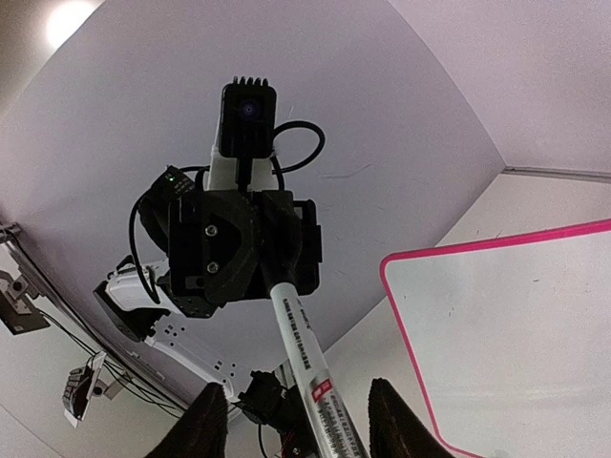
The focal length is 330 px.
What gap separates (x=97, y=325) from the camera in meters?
0.672

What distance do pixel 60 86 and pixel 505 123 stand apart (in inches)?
41.25

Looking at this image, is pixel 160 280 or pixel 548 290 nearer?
pixel 548 290

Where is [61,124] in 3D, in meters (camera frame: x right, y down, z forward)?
(-0.533, -0.237, 0.581)

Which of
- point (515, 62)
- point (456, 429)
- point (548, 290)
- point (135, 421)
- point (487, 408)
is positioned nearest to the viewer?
point (548, 290)

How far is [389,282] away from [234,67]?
1.817 feet

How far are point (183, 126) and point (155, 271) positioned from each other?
0.375 meters

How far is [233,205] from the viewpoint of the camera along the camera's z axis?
159 mm

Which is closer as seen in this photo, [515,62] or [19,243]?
[515,62]

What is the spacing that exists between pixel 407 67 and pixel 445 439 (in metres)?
0.746

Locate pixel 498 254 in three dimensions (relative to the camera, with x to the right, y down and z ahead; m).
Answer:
(0.143, 0.018, 0.206)

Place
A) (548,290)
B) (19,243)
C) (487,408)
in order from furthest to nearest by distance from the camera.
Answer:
(19,243)
(487,408)
(548,290)

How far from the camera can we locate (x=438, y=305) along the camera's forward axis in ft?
0.895

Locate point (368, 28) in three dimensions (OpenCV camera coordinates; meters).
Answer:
(0.164, -0.470, 0.658)

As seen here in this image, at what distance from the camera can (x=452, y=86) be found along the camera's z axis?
711 millimetres

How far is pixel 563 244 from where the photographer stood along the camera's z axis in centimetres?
16.1

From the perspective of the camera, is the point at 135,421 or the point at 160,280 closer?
the point at 160,280

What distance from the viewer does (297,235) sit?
13.6 centimetres

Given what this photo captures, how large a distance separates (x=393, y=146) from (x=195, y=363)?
1.998ft

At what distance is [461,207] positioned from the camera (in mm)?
765

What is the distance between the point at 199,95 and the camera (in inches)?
24.76

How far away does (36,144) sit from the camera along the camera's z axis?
0.576 m

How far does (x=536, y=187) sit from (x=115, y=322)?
876mm
